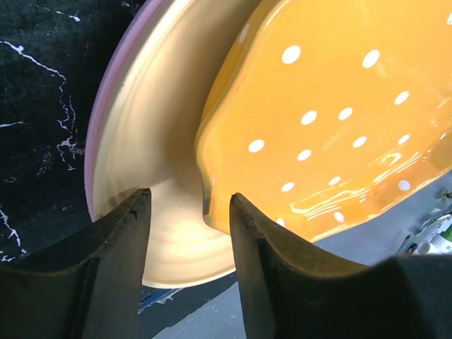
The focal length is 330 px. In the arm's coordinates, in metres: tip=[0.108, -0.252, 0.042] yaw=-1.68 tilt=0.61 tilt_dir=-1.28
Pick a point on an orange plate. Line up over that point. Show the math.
Orange plate: pixel (350, 109)
Spot straight below the gripper: (175, 183)
Error right in the picture ≈ 0.086 m
Error up in the picture ≈ 0.026 m
Picture right, in the arm's axes = (cos(yaw), sin(yaw)) = (cos(-1.68), sin(-1.68)) = (-0.109, -0.994)
Picture up, in the arm's axes = (-sin(yaw), cos(yaw)) = (0.994, -0.109)
Move = error right × picture right + error up × picture up = 0.086 × (-0.109, -0.994) + 0.026 × (0.994, -0.109) = (0.016, -0.088) m
Goal = tip + move = (0.108, -0.252) + (0.016, -0.088) = (0.124, -0.340) m
Length of the move = √(0.016² + (-0.088)²) = 0.089 m
Lined up to begin with (within 0.02 m)? 0.089 ≥ 0.02, so no
